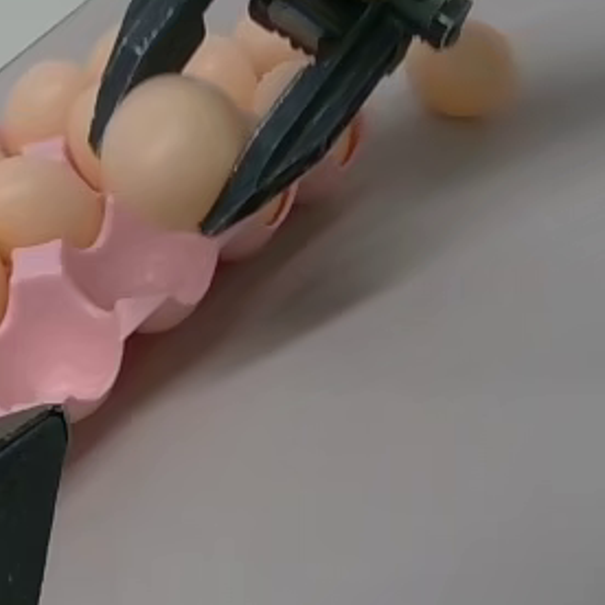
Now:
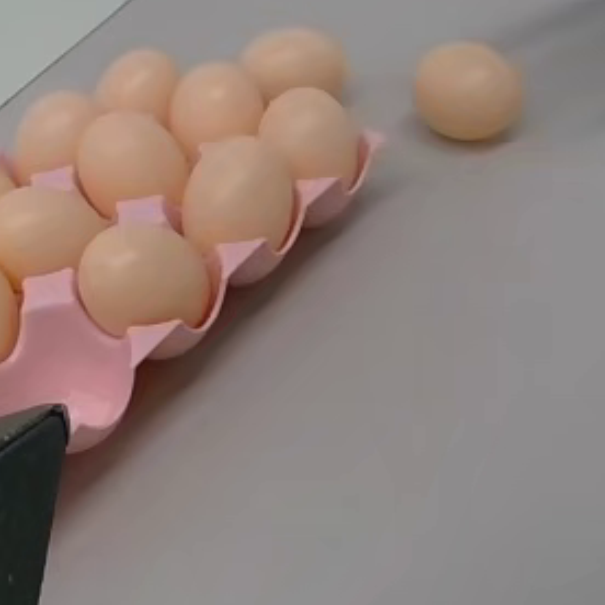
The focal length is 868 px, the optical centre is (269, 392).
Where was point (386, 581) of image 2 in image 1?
[373, 557]
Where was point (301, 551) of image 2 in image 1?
[288, 526]
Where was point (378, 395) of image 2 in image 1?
[367, 372]
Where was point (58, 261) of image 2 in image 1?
[47, 233]
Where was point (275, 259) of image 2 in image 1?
[266, 233]
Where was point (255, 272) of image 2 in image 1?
[246, 247]
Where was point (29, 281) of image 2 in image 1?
[18, 252]
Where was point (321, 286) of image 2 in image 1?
[312, 262]
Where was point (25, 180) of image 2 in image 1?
[15, 151]
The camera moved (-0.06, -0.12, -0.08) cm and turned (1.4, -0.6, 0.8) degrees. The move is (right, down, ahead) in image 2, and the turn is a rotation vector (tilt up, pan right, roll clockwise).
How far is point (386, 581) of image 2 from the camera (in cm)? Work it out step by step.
Match in image 1: (373, 557)
Lens distortion: small
Corrected for the turn = (373, 557) rotated by (-1.4, 0.6, -0.8) degrees = (385, 578)
Shift in y = 578 - 581 = -3 px, too small to triangulate
Estimated depth ≈ 22.4 cm
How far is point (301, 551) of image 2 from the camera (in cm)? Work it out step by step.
Match in image 1: (288, 526)
Lens distortion: small
Corrected for the turn = (288, 526) rotated by (-1.4, 0.6, -0.8) degrees = (299, 548)
Shift in y = 548 - 551 = -3 px, too small to triangulate
Estimated depth ≈ 23.5 cm
